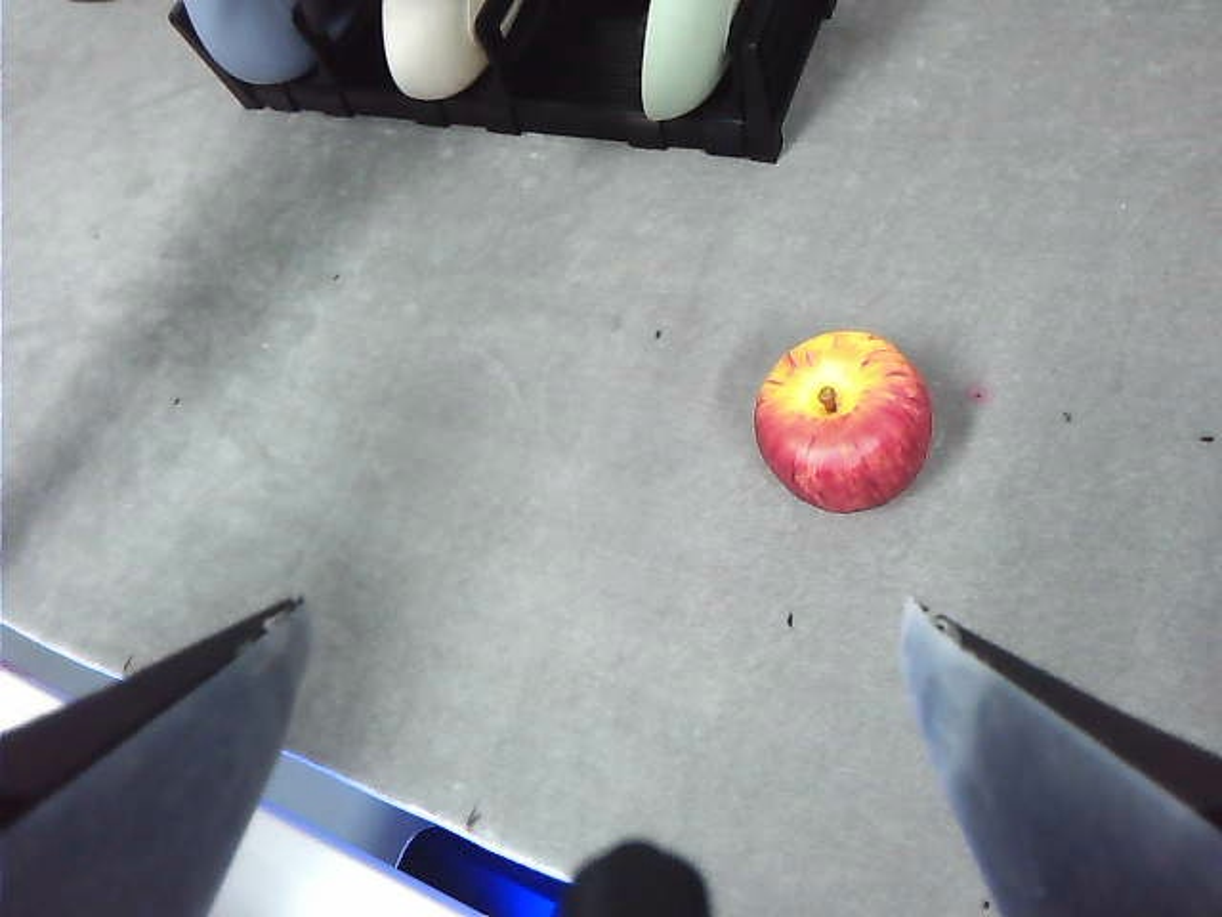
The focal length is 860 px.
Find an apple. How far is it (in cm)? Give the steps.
Location: (842, 421)
Opposite edges: (781, 356), (909, 485)
Size in pixels = sqrt((909 - 781)^2 + (485 - 356)^2) = 182 px
True size: about 7.3 cm
Depth = focal length * true size / size in pixels = 860 * 7.3 / 182 = 34.5 cm
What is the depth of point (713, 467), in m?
0.412
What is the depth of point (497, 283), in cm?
49.4
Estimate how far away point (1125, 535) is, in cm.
35.0
